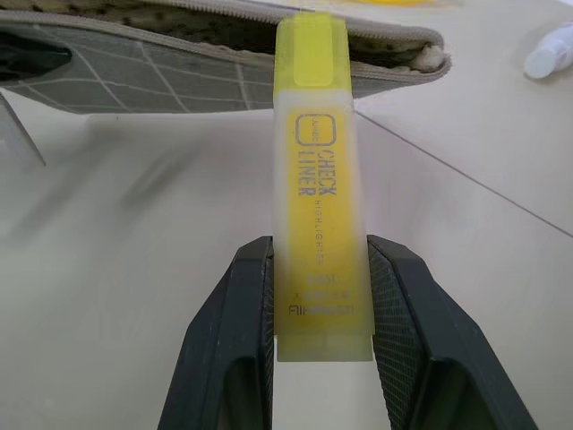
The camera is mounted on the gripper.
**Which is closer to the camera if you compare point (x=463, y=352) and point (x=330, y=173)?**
point (x=463, y=352)

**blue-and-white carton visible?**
No

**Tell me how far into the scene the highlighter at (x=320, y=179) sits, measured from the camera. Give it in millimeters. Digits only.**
95

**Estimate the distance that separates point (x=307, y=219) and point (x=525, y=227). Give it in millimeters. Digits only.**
215

